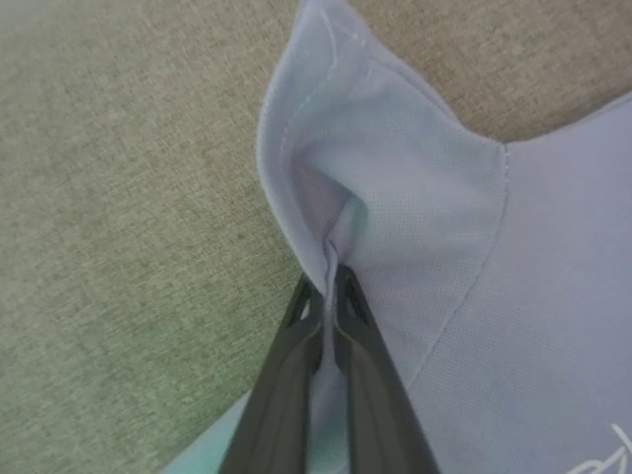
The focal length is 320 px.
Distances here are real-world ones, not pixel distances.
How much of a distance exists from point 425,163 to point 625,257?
72mm

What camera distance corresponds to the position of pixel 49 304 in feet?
0.363

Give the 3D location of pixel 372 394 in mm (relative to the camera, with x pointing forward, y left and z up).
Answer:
(63, -11, -30)

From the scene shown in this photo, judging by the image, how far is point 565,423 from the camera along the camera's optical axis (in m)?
0.094

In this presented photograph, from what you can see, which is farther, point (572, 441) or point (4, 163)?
point (4, 163)

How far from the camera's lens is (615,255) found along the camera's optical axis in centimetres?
9.6

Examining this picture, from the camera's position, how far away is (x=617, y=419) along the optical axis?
3.62 inches

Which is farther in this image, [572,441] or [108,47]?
[108,47]

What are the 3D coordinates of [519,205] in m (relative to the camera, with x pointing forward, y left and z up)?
(0.101, -0.067, 0.010)

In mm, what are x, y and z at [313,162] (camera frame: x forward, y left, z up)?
(102, 1, 23)

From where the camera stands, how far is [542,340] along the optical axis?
0.318 feet

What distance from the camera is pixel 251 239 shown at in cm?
10.5

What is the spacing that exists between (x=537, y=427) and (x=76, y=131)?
0.179 metres

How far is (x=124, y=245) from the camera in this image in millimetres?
109

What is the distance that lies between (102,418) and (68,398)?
13mm

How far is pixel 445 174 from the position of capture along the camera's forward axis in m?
0.101

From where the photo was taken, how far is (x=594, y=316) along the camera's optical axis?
0.313ft

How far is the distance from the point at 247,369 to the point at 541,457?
0.095m

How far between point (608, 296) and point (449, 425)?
0.214 ft

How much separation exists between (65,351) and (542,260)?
157 mm
